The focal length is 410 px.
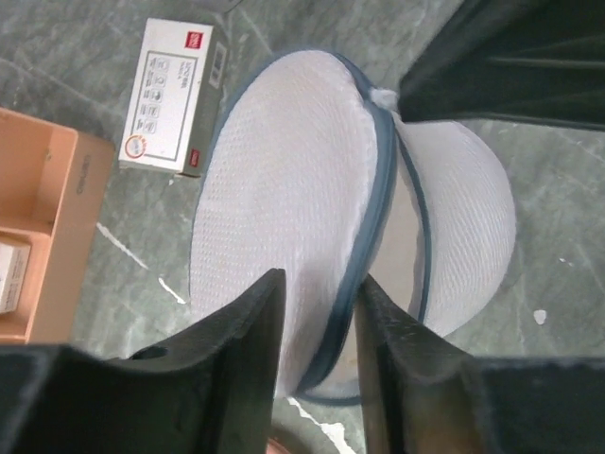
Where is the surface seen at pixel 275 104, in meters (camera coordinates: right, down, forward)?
(-0.011, -0.054, 0.183)

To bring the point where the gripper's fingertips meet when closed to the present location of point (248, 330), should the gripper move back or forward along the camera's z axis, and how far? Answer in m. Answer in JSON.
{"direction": "back", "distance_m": 0.059}

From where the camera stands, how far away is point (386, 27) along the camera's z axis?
31.1 centimetres

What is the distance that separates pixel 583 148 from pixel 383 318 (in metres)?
0.270

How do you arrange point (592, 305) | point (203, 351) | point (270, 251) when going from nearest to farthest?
point (203, 351)
point (270, 251)
point (592, 305)

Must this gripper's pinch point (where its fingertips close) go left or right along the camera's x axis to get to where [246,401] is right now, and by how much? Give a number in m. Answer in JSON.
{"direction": "left", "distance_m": 0.018}

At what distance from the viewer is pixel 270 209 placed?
0.174 meters

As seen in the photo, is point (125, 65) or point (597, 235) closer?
point (597, 235)

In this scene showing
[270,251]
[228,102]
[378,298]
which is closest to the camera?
[378,298]

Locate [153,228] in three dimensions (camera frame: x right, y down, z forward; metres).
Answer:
(-0.123, 0.001, 0.350)

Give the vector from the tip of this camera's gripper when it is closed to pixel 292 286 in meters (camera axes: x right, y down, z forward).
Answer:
(-0.010, 0.003, 0.001)

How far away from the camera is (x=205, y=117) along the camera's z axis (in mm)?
322

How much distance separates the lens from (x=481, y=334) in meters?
0.288

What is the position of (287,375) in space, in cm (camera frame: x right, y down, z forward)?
(-0.5, 5.1, 13.9)

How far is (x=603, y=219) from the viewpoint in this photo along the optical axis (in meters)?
0.272

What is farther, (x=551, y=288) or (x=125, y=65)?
(x=125, y=65)

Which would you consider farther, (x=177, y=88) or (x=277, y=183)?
(x=177, y=88)

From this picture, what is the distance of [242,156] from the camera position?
0.197 m

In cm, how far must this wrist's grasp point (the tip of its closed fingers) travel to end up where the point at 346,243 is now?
2.4

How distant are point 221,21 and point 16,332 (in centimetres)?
29.2

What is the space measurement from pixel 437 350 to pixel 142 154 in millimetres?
290

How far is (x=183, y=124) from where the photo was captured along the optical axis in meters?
0.308

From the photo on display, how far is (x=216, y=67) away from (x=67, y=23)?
0.521 ft

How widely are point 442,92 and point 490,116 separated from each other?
1.9cm

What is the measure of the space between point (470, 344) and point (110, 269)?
0.298 metres

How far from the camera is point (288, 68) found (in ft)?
0.583

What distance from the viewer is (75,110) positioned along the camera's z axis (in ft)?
1.213
